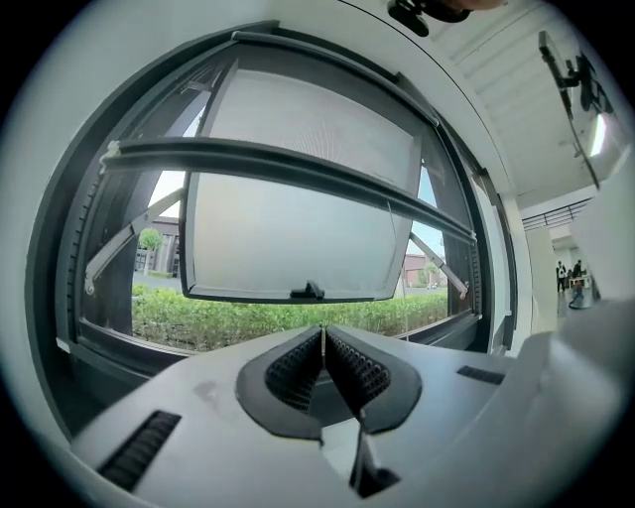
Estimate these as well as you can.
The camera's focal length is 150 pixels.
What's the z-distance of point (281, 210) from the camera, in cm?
about 43.3 cm
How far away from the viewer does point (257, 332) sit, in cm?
about 106.0 cm
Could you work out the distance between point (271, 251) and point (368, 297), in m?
about 0.418 m
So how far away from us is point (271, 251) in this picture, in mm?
about 448 mm
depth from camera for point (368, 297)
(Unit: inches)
about 23.1 in
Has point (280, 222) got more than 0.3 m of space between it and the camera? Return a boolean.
true
